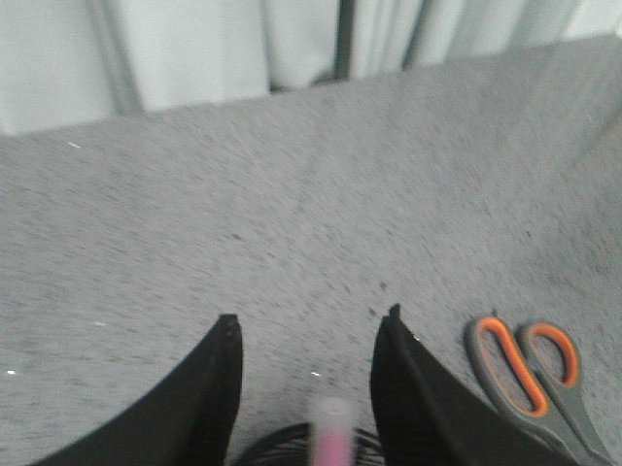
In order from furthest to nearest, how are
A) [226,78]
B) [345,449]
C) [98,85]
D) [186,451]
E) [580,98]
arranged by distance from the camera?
[580,98] > [226,78] > [98,85] > [345,449] > [186,451]

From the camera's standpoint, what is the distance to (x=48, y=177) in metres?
0.360

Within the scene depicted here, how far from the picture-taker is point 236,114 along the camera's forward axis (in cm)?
45.0

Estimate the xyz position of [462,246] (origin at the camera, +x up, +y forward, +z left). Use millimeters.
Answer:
(-26, 380, -119)

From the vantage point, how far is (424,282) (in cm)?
34.9

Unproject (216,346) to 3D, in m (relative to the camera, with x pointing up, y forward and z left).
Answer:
(-0.026, 0.093, 0.018)

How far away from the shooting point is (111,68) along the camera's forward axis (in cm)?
40.9

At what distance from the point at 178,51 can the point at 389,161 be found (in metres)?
0.207

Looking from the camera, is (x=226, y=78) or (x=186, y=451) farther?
(x=226, y=78)

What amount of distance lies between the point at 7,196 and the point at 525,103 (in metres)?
0.518

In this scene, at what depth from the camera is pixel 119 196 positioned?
0.359 meters

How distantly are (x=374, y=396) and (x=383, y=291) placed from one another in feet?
0.758

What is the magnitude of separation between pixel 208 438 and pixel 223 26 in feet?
1.260

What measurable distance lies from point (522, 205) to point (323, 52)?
0.271m

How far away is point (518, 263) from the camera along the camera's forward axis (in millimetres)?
376

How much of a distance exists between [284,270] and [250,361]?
0.072 metres

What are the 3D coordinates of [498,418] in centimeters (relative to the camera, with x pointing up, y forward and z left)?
(-3.1, 7.4, -2.8)

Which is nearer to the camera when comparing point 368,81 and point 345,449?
point 345,449

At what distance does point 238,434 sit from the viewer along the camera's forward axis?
0.259m

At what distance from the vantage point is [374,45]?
54.2 cm

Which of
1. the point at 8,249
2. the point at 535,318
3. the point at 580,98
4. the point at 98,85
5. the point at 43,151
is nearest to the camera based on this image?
the point at 8,249

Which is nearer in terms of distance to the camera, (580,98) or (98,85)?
(98,85)

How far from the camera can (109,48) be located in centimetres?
40.0
